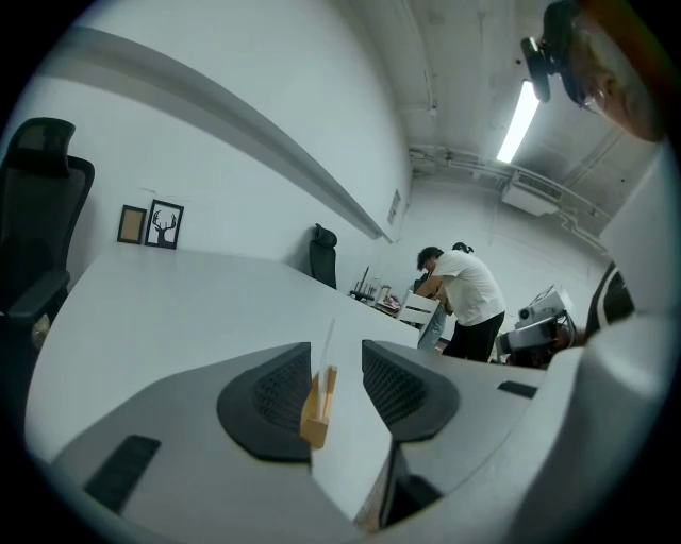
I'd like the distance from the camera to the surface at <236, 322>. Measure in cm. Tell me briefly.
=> The surface at <236, 322> appears at a camera distance of 31.8 cm.
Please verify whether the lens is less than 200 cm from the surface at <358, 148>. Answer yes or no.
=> Yes.
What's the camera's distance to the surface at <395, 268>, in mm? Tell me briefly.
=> The distance between the lens and the surface at <395, 268> is 2915 mm.
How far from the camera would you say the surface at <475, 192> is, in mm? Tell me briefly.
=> In this image, the depth of the surface at <475, 192> is roughly 2235 mm.
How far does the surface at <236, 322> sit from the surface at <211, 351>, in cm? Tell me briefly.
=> The surface at <211, 351> and the surface at <236, 322> are 11.1 cm apart.
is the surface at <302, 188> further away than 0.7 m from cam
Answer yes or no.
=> Yes.
